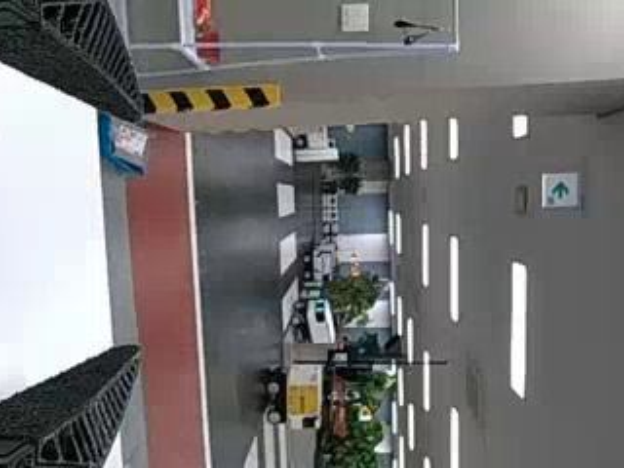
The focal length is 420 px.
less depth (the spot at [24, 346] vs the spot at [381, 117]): The spot at [24, 346].
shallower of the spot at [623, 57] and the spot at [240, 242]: The spot at [623, 57].
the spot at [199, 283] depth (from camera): 3.30 metres.
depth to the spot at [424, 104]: 2.23 metres.
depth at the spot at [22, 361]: 0.39 metres.
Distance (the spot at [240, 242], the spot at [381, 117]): 2.43 metres.
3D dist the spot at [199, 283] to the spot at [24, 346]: 2.98 metres.
